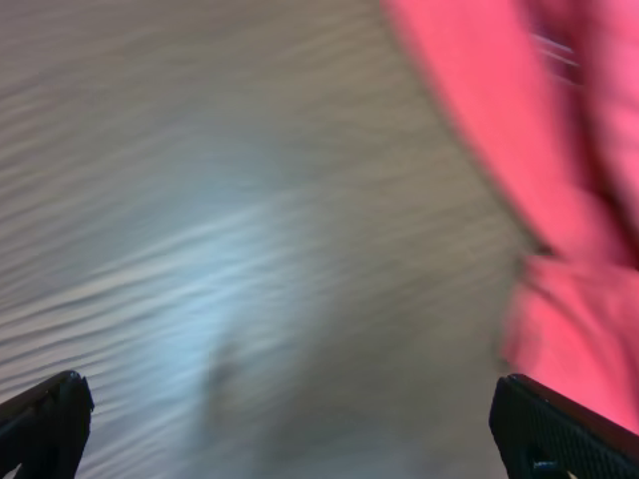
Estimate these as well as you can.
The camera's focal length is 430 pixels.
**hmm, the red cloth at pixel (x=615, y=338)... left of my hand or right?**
right

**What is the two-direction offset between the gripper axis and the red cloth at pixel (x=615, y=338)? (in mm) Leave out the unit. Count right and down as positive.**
(170, 70)

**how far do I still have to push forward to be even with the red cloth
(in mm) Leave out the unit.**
112

